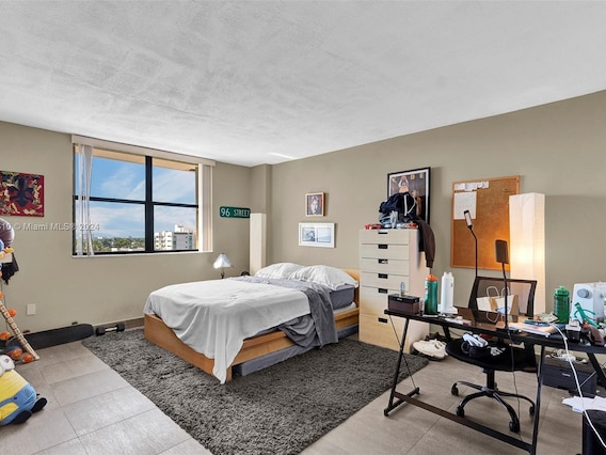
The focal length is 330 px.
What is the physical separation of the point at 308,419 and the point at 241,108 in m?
2.71

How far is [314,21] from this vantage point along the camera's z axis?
1893 mm

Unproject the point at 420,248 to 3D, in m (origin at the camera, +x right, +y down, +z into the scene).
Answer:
(1.28, 0.22, 3.57)

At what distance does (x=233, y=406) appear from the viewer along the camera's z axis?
2.40 meters

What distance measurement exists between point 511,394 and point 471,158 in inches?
91.5

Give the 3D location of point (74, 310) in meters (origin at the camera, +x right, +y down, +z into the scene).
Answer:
(-2.82, 1.02, 4.08)

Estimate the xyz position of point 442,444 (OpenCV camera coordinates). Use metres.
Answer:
(0.83, 1.30, 1.97)

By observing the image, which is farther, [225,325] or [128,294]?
[128,294]

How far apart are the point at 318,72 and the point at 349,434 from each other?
251cm

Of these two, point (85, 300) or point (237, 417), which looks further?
point (85, 300)

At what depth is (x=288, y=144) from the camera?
452 cm

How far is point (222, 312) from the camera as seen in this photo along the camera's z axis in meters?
2.86

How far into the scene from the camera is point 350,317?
4.13 m

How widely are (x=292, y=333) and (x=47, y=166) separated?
11.5ft

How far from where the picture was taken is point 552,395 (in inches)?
102

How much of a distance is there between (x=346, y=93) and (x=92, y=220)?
3604mm

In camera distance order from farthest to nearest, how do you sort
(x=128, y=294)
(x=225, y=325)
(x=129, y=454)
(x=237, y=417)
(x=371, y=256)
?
(x=128, y=294), (x=371, y=256), (x=225, y=325), (x=237, y=417), (x=129, y=454)

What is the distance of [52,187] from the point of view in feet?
13.1

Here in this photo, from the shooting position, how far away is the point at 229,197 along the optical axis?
569 centimetres

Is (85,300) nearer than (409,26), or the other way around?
(409,26)

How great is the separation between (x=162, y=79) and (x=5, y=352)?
308 cm

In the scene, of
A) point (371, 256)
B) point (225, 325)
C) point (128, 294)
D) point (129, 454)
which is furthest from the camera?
point (128, 294)

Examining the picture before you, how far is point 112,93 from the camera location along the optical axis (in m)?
2.87
